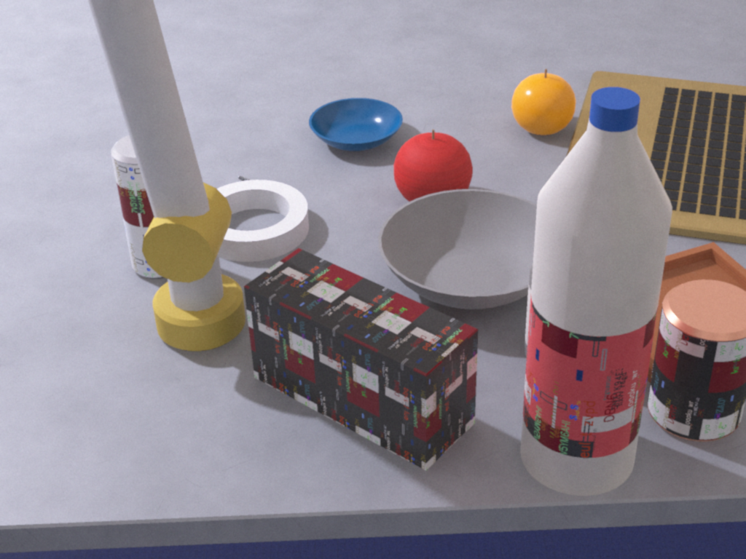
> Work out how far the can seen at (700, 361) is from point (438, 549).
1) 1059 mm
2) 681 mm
1
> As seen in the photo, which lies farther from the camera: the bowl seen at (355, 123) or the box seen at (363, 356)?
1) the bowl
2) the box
1
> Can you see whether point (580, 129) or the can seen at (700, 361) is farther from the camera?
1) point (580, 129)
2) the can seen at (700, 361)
1
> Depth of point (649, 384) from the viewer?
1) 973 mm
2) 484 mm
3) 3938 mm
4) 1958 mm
1
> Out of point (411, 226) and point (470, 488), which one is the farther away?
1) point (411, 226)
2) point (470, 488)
1
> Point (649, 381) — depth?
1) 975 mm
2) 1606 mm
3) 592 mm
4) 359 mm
1
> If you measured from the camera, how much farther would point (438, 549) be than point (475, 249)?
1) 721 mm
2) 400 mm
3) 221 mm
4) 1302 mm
1
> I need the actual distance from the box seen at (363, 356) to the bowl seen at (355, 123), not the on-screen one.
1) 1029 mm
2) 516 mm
2
